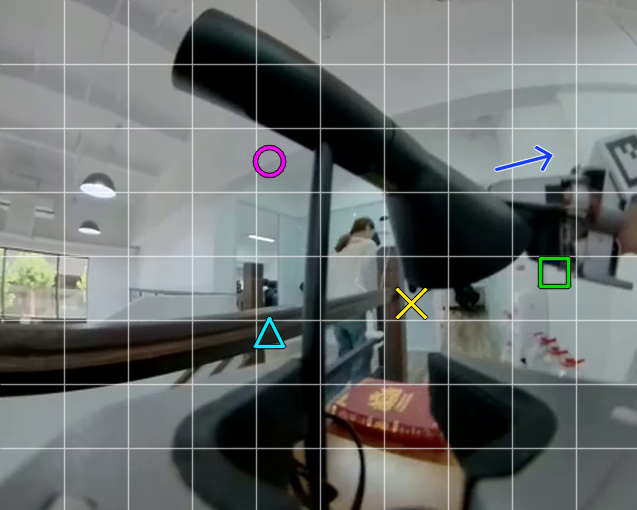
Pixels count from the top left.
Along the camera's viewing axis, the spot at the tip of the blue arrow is 1.15 m out.
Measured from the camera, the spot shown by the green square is 1.43 m away.
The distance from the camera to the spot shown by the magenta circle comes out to 2.17 m.
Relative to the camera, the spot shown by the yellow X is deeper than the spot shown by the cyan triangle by 2.95 m.
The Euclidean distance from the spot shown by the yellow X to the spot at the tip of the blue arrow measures 2.87 m.
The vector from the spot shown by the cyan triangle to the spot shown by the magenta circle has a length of 2.08 m.
